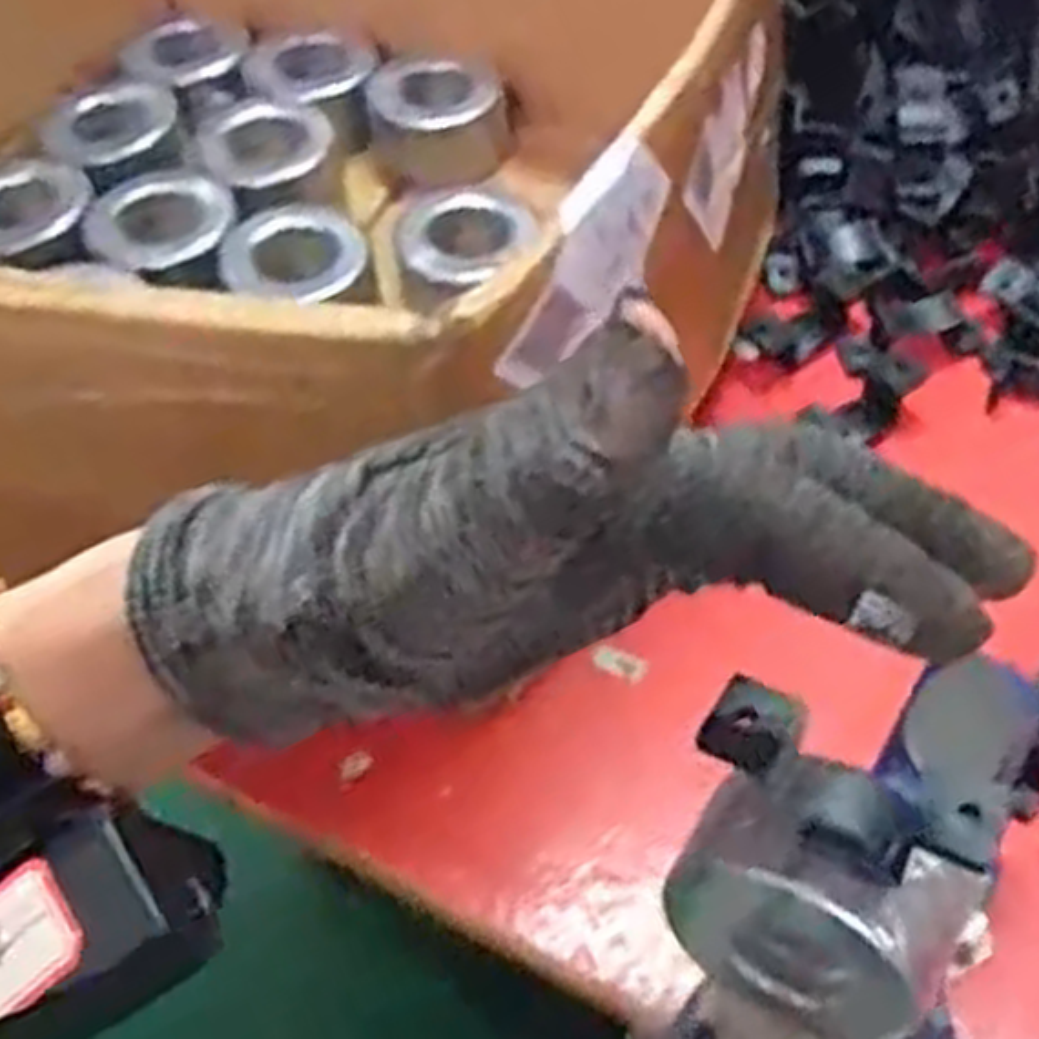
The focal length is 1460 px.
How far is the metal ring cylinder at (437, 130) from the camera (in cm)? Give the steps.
Edge pixels: (368, 122), (511, 122)
True size ≈ 6.7 cm
Apparent size = 511 - 368 = 143 px
Depth = focal length · true size / apparent size = 1460 · 6.7 / 143 = 68.4 cm
